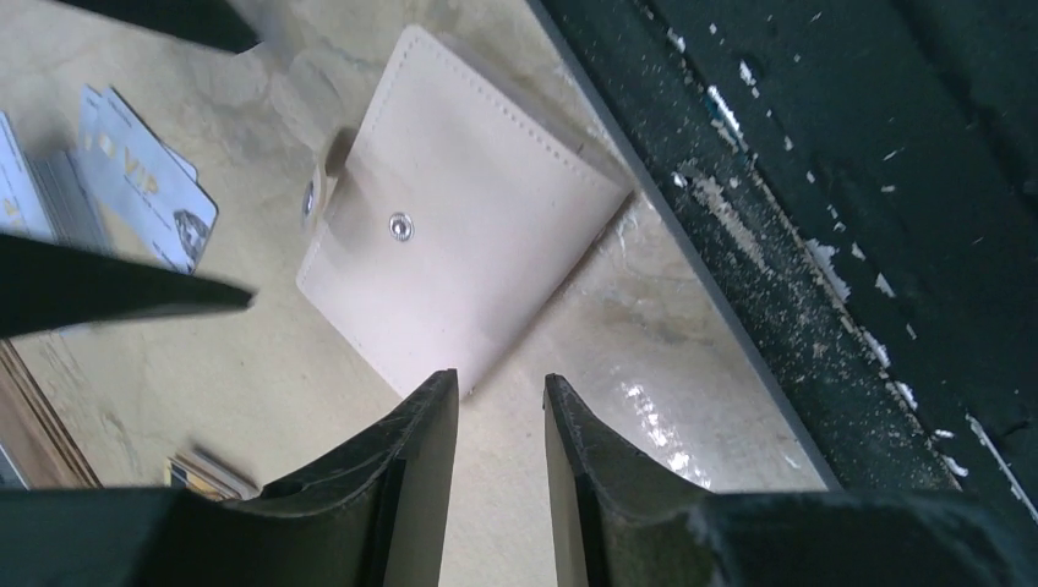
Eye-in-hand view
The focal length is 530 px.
the tan card holder at <459, 245> real width - 7.5 cm
deeper of the tan card holder at <459, 245> and the black rail at <857, 220> - The tan card holder
